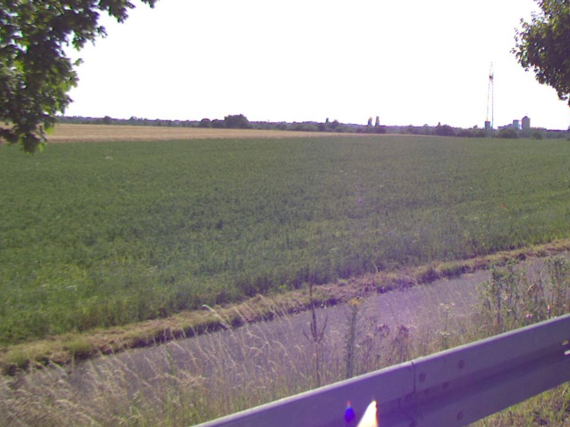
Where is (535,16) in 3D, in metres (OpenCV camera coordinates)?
(6.19, -4.67, 14.99)

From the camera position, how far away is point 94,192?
28.1m

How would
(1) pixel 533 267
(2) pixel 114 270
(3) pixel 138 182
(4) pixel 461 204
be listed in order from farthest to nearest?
1. (3) pixel 138 182
2. (4) pixel 461 204
3. (1) pixel 533 267
4. (2) pixel 114 270

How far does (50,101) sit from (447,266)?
11309 mm

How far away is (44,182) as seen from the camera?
30746mm

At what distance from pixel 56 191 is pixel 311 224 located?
13355 mm

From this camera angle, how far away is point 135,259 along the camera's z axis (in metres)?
14.9

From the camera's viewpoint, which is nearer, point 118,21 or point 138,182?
point 118,21

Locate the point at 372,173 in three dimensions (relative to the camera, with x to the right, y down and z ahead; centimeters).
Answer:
(534, -229, 3830)

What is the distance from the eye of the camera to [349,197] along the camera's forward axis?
2656 cm

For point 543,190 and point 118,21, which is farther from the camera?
point 543,190

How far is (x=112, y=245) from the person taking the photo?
53.6ft

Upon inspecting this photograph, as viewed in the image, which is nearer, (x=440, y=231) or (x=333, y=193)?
(x=440, y=231)

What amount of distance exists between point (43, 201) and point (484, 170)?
1143 inches

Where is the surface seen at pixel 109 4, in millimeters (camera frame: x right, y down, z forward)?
(-1034, -1200, 3860)

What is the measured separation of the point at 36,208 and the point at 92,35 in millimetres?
18989

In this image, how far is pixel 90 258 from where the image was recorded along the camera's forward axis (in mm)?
14971

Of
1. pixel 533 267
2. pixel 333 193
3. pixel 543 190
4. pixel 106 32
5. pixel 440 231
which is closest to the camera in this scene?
pixel 106 32

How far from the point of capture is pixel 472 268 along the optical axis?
14861 mm

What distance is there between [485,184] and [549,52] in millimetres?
17907

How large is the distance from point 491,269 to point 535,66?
15.8ft

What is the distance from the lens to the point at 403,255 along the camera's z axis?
15623mm

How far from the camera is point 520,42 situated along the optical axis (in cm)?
1455
